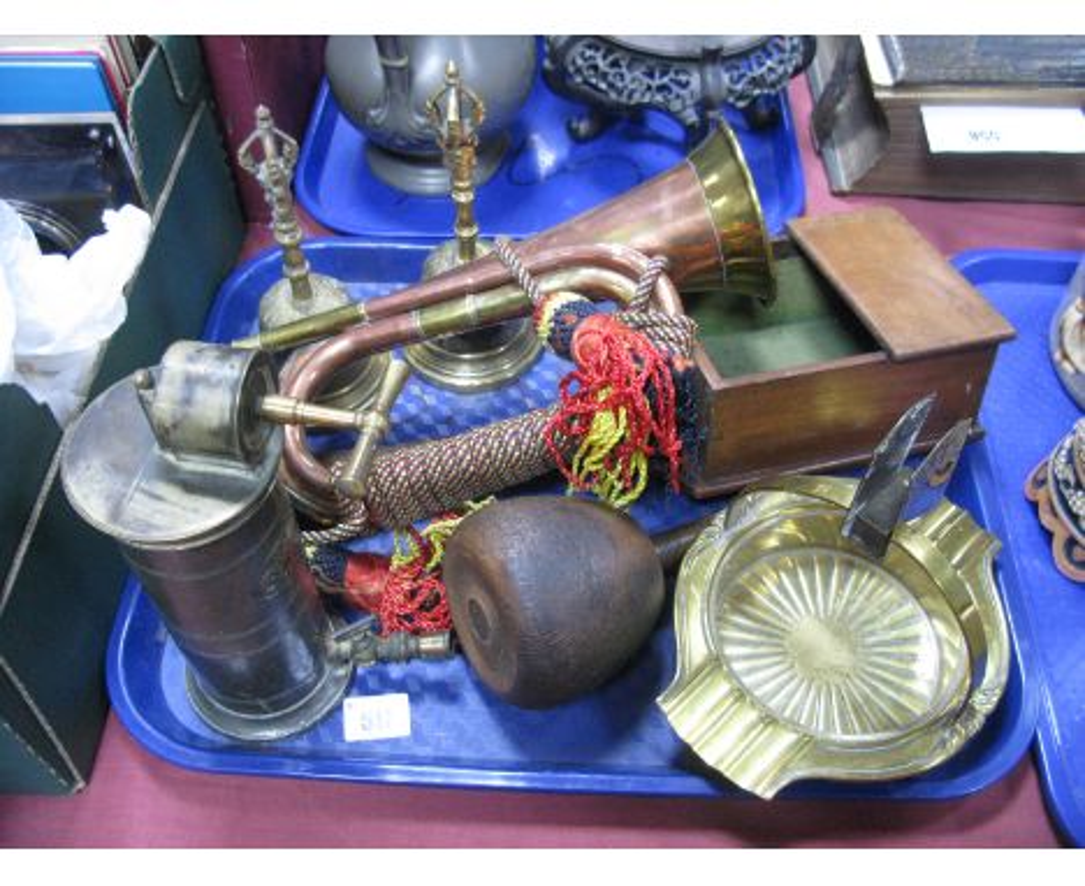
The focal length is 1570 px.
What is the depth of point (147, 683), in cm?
74.4
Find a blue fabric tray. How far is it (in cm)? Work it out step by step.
Position in the image: (462, 706)
Edges: (128, 587), (1032, 727)
Size in the image = sqrt((1032 - 128)^2 + (727 - 587)^2) = 915 px
Physical size: about 42.7 cm
Distance from the camera = focal length * physical size / size in the image = 1570 * 42.7 / 915 = 73.3 cm
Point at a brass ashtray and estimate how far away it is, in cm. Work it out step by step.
Position in the image: (835, 638)
Edges: (678, 657), (1002, 620)
Size in the image = sqrt((1002 - 678)^2 + (657 - 620)^2) = 326 px
Physical size: about 15.1 cm
Distance from the camera = focal length * physical size / size in the image = 1570 * 15.1 / 326 = 72.7 cm
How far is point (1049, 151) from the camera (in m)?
0.924
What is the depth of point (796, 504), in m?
0.748
